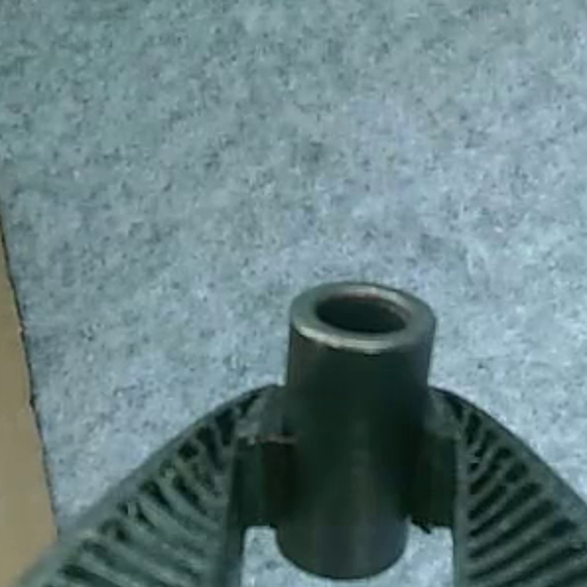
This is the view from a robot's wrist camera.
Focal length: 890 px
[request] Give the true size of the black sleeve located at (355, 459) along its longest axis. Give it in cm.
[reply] About 3.9 centimetres.
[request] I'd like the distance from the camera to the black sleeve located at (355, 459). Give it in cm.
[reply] Looks like 11.1 centimetres.
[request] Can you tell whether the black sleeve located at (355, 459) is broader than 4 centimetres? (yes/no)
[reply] No.
